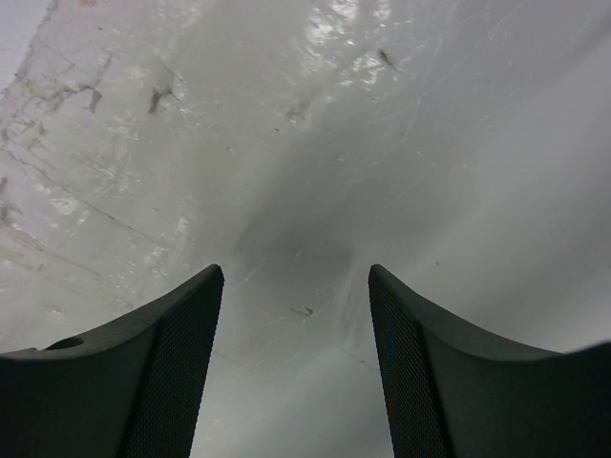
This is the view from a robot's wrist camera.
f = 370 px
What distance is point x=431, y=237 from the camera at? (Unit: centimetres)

about 16.6 cm

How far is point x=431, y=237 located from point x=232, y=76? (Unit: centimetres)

about 10.5 cm

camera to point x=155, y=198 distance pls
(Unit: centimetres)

about 14.8 cm

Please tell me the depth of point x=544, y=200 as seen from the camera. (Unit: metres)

about 0.163 m

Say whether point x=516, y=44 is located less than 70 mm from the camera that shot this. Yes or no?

no

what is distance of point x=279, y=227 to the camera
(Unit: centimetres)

about 15.8 cm

